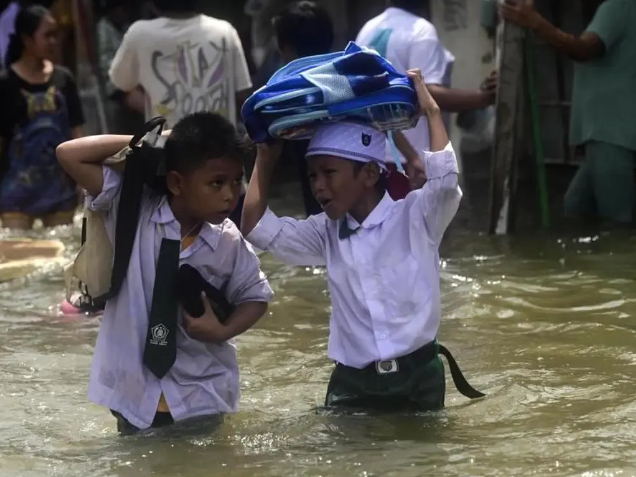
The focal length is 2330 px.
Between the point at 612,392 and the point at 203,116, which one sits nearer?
the point at 203,116

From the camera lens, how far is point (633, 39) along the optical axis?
1496 centimetres

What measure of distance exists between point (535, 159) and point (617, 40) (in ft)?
7.51

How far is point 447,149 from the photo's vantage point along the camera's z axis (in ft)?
24.2

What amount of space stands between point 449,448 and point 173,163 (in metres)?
1.29

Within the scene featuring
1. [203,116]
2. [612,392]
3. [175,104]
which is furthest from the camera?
[175,104]

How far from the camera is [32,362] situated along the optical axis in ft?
36.3

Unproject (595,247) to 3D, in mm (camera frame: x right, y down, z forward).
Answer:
(1737, 54, 14606)

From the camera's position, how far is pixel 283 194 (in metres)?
20.2

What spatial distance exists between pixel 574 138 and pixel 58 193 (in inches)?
137

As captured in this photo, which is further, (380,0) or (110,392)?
(380,0)

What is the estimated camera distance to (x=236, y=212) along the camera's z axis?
9.86 m

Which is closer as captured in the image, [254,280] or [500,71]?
[254,280]

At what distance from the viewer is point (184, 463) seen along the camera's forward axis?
7.46m

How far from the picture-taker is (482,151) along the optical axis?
18.8 metres

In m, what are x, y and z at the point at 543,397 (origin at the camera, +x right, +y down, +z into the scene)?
(0.87, 0.61, 8.98)

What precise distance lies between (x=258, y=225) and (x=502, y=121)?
274 inches

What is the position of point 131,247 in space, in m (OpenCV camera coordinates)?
(-0.59, 0.03, 7.42)

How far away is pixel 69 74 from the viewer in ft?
49.0

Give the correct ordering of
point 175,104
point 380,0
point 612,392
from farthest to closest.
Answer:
1. point 380,0
2. point 175,104
3. point 612,392

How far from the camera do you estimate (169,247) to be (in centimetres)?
739

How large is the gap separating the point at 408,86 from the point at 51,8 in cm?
1658

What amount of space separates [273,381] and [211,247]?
267 cm
